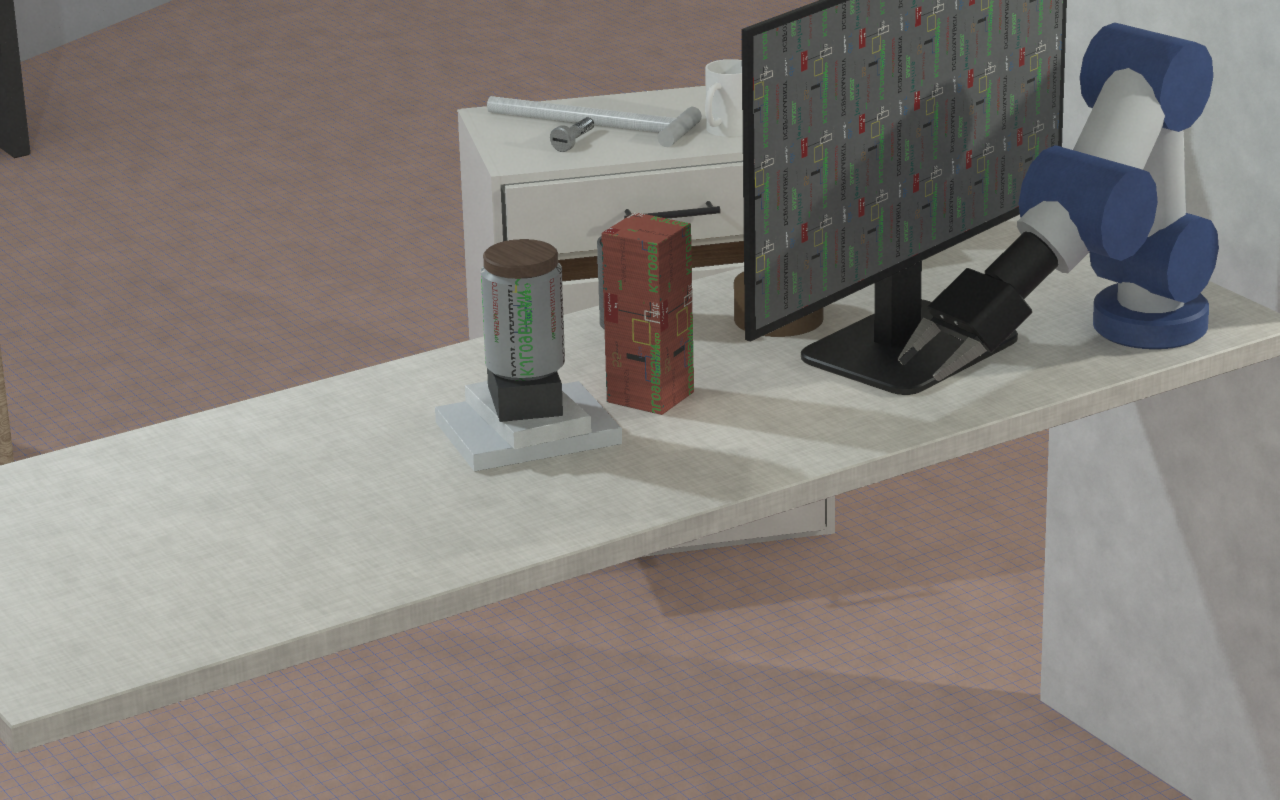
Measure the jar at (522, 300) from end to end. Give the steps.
Actual size: about 15.1 cm
Edges: (519, 239), (526, 380)
Size in pixels = sqrt((526 - 519)^2 + (380 - 239)^2) = 141 px
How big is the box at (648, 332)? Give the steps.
Actual size: about 21.9 cm
Edges: (645, 214), (651, 412)
Size in pixels = sqrt((651 - 645)^2 + (412 - 214)^2) = 198 px
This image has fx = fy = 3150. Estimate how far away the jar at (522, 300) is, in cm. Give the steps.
Distance = focal length * actual size / size in pixels = 3150 * 15.1 / 141 = 337.3 cm
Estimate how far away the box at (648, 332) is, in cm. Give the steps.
Distance = focal length * actual size / size in pixels = 3150 * 21.9 / 198 = 348.4 cm
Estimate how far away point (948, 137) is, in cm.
356.5
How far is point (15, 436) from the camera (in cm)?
532.7
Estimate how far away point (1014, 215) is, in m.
3.708
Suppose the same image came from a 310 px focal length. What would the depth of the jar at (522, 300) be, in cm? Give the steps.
Distance = focal length * actual size / size in pixels = 310 * 15.1 / 141 = 33.2 cm
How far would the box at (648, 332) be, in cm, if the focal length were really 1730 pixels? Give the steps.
Distance = focal length * actual size / size in pixels = 1730 * 21.9 / 198 = 191.3 cm
